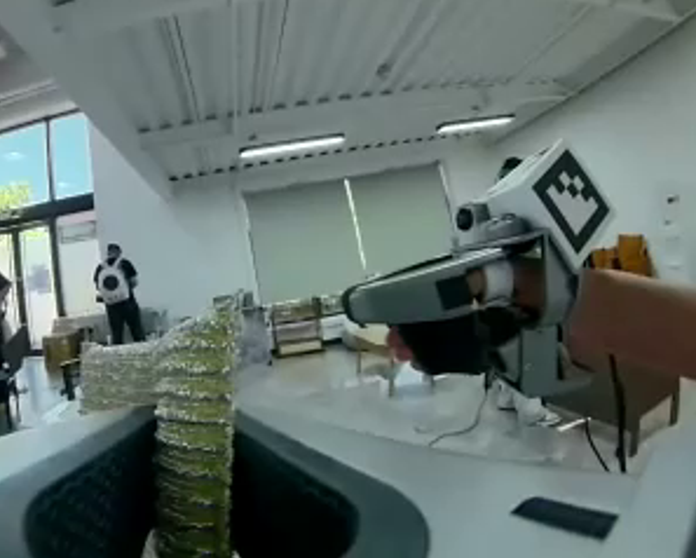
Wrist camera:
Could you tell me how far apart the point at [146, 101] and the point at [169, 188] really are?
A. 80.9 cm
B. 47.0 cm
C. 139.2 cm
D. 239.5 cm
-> D. 239.5 cm
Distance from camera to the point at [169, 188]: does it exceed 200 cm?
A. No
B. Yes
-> B. Yes
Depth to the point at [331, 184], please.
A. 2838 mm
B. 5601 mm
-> B. 5601 mm
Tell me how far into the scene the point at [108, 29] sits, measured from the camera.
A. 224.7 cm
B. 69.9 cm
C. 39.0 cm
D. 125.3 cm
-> D. 125.3 cm
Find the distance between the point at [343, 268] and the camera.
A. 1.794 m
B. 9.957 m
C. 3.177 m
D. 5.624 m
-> D. 5.624 m
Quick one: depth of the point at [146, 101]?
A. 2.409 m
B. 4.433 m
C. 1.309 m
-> A. 2.409 m
